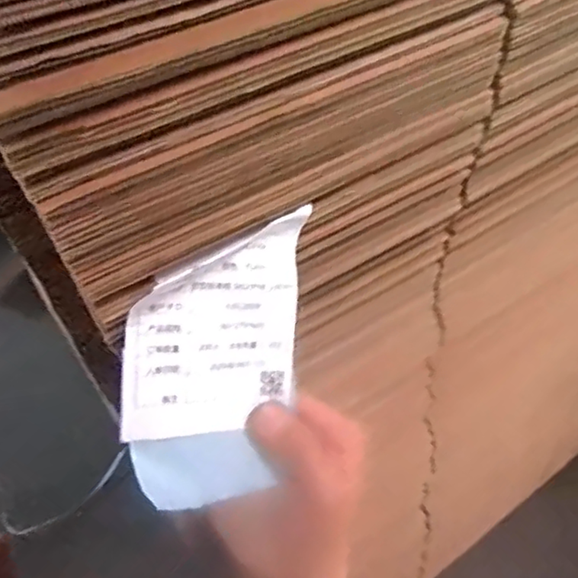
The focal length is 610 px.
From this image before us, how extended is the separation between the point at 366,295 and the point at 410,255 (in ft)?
0.16

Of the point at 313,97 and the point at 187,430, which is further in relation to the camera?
the point at 187,430

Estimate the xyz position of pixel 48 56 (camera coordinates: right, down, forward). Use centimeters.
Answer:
(-9.6, -9.3, 24.2)

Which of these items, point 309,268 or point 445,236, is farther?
point 445,236

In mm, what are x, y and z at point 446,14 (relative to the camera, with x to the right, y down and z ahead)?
(82, -143, 317)

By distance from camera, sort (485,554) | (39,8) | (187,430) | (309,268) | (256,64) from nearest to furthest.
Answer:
1. (39,8)
2. (256,64)
3. (187,430)
4. (309,268)
5. (485,554)

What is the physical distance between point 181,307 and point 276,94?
0.410ft

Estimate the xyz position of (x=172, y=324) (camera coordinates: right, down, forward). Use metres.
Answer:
(-0.064, 0.020, 0.337)

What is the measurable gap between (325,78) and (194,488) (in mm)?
234

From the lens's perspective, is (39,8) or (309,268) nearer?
(39,8)

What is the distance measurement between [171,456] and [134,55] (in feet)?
0.70

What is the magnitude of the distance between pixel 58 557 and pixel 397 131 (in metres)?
1.27

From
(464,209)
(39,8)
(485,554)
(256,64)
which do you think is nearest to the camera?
(39,8)

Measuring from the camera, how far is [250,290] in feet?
1.15

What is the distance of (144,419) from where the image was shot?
33.7 centimetres

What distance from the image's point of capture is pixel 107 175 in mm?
272

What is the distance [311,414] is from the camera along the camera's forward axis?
0.38 m

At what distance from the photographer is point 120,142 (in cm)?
26.8

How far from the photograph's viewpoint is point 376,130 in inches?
13.47

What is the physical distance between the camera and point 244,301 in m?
0.35

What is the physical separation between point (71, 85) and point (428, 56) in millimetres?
187

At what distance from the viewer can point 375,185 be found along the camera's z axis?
379 millimetres

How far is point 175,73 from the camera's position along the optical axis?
26.7 centimetres
